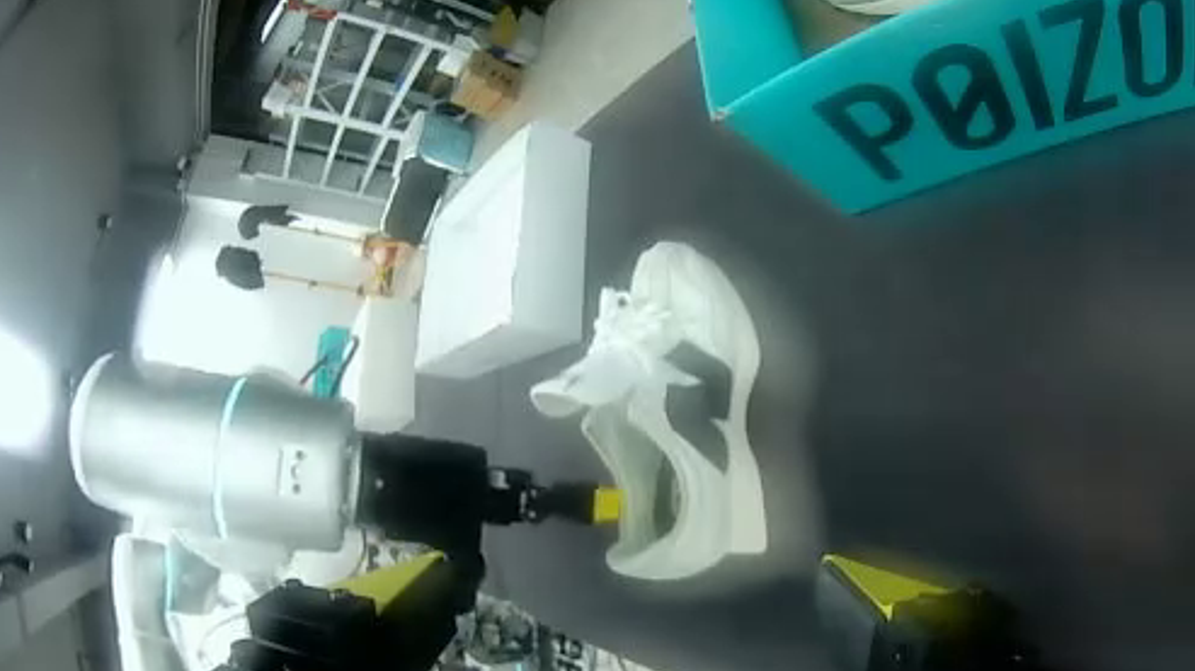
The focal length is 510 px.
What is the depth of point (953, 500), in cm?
27.9
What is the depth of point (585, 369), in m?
0.379
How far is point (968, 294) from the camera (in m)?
0.286
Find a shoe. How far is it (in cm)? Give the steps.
Location: (694, 398)
Endpoints: (608, 289), (735, 559)
Size in pixels = sqrt((735 - 608)^2 + (559 - 289)^2) = 298 px
Physical size ≈ 24.5 cm
Depth = focal length * physical size / size in pixels = 510 * 24.5 / 298 = 41.9 cm
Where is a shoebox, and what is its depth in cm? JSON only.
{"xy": [1024, 59], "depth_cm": 17.1}
